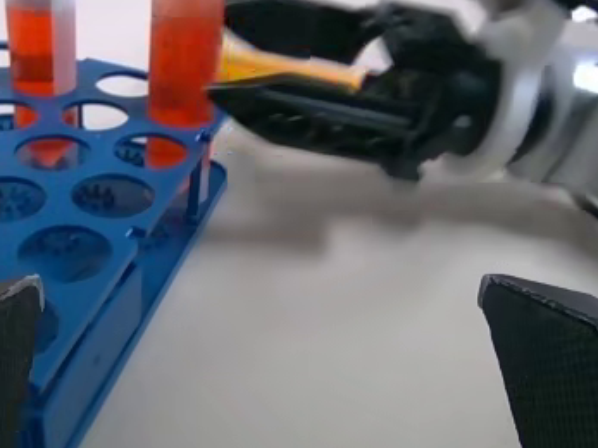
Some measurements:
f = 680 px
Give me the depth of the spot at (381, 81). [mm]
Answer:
Close to 303 millimetres.
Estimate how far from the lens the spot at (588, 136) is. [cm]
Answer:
That's 30.1 centimetres.
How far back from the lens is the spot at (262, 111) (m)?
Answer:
I'd estimate 0.252 metres.
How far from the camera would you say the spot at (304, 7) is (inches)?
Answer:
The camera is 12.2 inches from the spot at (304, 7).
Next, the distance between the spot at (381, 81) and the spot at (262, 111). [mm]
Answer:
Roughly 73 millimetres.
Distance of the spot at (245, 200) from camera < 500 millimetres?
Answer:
yep
